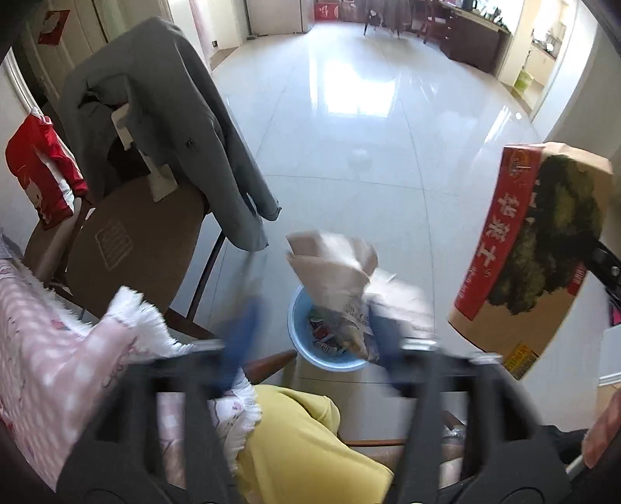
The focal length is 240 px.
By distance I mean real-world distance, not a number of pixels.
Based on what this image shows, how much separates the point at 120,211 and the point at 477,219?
1.33 m

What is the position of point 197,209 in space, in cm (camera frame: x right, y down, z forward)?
(-25.1, -6.6, 48.0)

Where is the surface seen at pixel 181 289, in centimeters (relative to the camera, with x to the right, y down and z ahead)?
(-48.2, 18.4, 78.1)

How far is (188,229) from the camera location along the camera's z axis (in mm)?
451

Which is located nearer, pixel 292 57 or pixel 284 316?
pixel 284 316

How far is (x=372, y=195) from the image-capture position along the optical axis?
0.97 meters

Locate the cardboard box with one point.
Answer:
(531, 248)

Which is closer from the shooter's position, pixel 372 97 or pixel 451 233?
pixel 451 233

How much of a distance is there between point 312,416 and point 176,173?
0.59m

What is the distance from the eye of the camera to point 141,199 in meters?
0.49

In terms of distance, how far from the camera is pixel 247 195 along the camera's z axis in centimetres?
58.1

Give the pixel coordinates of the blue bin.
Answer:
[310,349]

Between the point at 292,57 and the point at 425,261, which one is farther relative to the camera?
the point at 292,57

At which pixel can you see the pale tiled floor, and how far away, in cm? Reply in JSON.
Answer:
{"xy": [368, 116], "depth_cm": 123.9}

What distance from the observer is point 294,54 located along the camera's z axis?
5.765 feet

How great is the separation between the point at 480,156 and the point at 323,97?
105.0 centimetres

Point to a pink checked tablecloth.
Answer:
(58, 349)

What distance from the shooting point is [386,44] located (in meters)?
1.97

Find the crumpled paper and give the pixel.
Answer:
[333,271]

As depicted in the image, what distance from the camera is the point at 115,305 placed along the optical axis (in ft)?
0.41

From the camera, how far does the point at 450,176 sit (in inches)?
40.32

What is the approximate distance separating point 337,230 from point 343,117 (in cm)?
74.5

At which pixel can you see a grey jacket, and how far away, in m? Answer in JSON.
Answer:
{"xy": [155, 116], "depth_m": 0.326}
